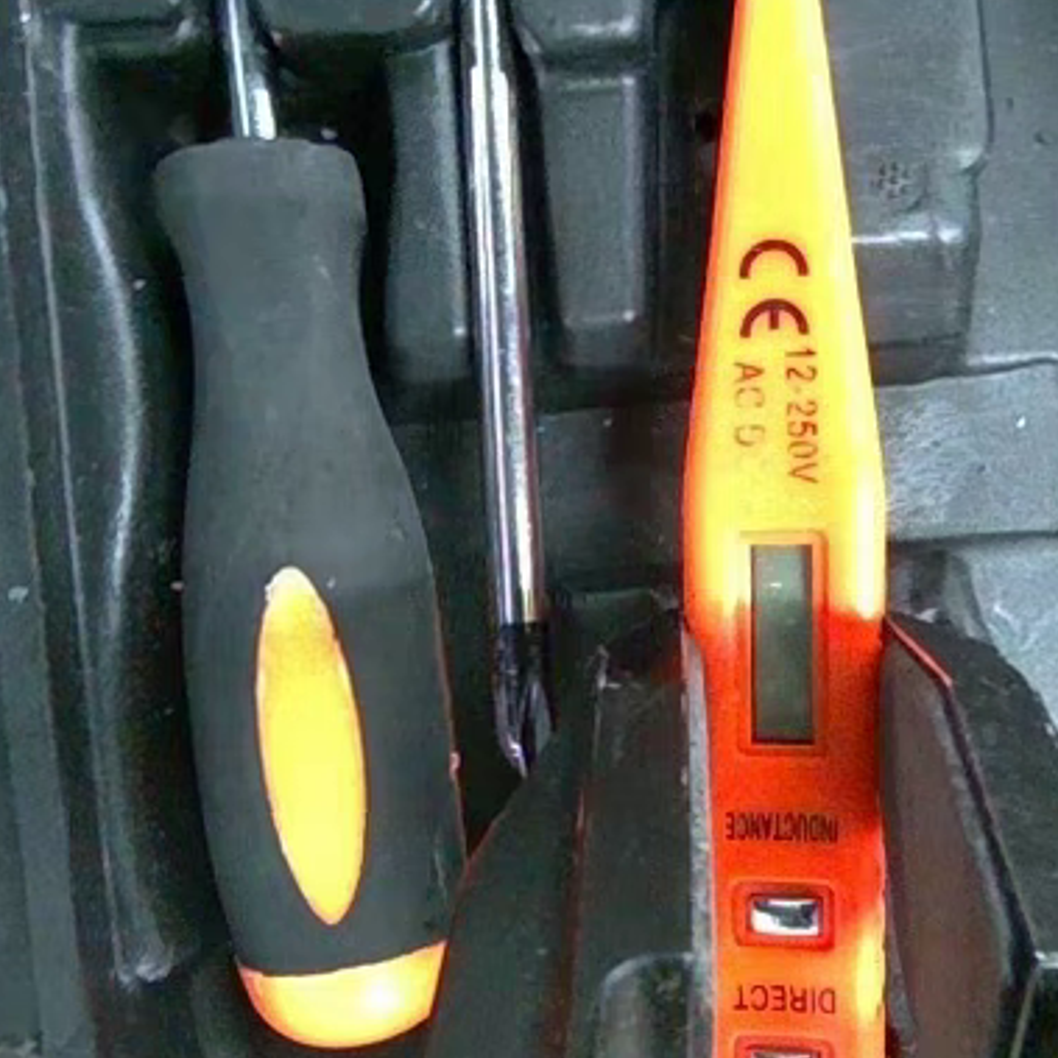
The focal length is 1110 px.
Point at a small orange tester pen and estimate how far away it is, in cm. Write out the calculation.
Location: (763, 618)
Edges: (685, 531), (883, 531)
Span in pixels = 883 − 685 = 198 px
Physical span ≈ 1.7 cm
Depth = focal length × physical span / span in pixels = 1110 × 1.7 / 198 = 9.5 cm
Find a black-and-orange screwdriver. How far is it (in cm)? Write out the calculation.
Location: (319, 760)
Edges: (192, 494), (403, 469)
Span in pixels = √((403 − 192)² + (494 − 469)²) = 212 px
Physical span ≈ 1.8 cm
Depth = focal length × physical span / span in pixels = 1110 × 1.8 / 212 = 9.4 cm
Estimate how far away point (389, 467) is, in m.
0.10
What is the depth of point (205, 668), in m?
0.10
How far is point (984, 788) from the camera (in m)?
0.07
